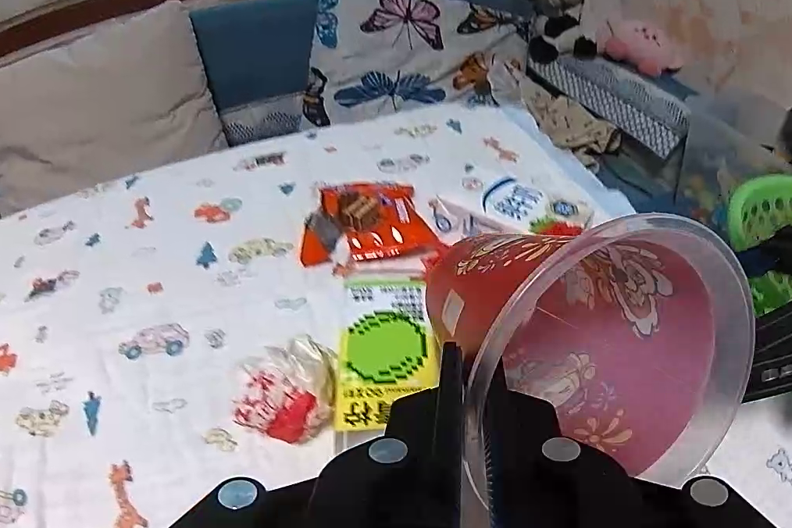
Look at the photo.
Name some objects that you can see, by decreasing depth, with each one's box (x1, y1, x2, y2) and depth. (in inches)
1. pink plush toy: [603, 20, 687, 76], 44.7 in
2. red snack bag: [301, 182, 442, 266], 14.1 in
3. crumpled red white wrapper: [234, 335, 334, 444], 8.6 in

